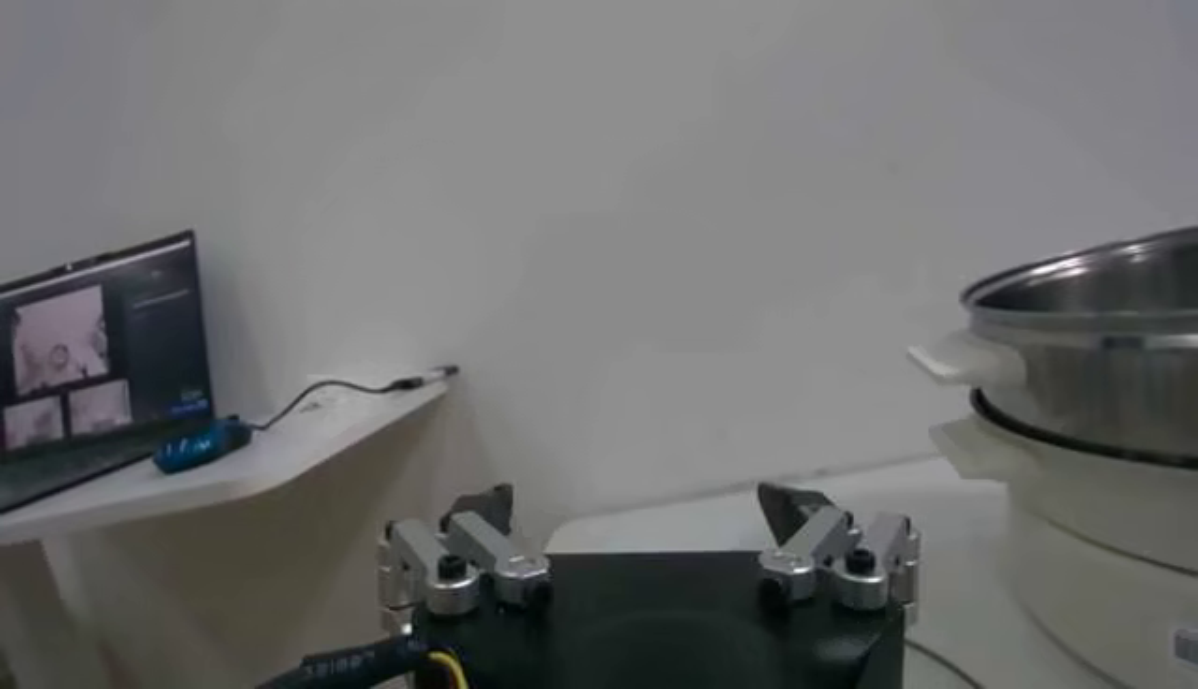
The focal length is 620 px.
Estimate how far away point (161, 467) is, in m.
0.53
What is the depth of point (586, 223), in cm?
70.8
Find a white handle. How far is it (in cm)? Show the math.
Pixel: (963, 360)
Opposite edges: (910, 358), (1021, 358)
Size in the image = 1021 - 910 = 111 px
True size ≈ 6.2 cm
Distance = focal length · true size / size in the image = 620 · 6.2 / 111 = 34.6 cm
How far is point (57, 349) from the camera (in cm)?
80.1
